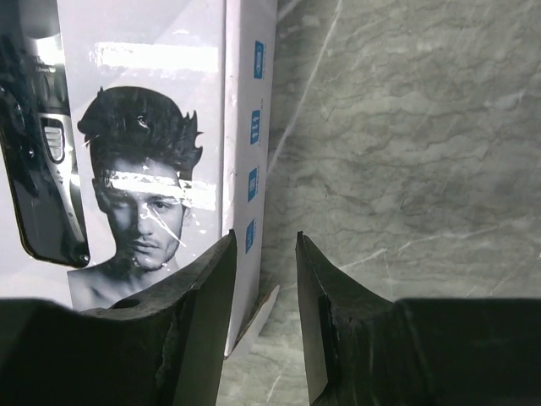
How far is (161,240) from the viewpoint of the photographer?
0.158m

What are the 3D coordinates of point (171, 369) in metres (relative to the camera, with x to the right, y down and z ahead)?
(-0.021, 0.033, 0.064)

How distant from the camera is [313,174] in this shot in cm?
19.5

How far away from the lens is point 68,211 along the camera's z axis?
0.539 feet

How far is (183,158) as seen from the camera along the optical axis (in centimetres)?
14.0

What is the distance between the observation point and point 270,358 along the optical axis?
0.246 m

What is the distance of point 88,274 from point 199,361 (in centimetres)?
12.1

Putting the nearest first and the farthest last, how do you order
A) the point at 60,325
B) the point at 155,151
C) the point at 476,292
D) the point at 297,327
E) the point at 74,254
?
the point at 60,325 → the point at 155,151 → the point at 74,254 → the point at 476,292 → the point at 297,327

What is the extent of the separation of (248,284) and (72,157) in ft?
0.367

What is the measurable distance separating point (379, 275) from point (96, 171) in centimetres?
16.7

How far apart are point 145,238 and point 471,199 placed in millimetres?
171

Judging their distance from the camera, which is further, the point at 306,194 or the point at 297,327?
the point at 297,327

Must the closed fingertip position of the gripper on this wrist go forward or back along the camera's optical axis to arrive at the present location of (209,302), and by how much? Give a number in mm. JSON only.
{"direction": "back", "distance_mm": 53}

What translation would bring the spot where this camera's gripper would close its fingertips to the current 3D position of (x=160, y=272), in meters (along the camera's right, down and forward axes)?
(-0.052, 0.017, 0.015)

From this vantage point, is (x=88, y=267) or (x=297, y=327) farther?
(x=297, y=327)

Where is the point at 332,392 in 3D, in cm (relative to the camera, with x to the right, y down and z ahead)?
(1.2, 4.0, 6.9)

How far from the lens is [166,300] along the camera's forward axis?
0.077 meters

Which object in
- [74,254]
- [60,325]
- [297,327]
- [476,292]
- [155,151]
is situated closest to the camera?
[60,325]

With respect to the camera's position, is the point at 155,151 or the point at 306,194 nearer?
the point at 155,151

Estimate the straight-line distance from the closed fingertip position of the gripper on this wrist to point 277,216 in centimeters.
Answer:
6.1

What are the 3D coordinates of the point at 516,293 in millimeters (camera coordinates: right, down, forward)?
(138, 53, 190)

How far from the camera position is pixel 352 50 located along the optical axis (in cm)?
17.0

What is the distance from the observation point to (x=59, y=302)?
0.186 meters

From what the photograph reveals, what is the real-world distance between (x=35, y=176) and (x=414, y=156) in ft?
0.641

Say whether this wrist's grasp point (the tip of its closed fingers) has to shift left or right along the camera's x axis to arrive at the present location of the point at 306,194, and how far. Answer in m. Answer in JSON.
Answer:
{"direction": "right", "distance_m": 0.023}

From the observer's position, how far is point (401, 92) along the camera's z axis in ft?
0.562

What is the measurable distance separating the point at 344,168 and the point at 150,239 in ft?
0.361
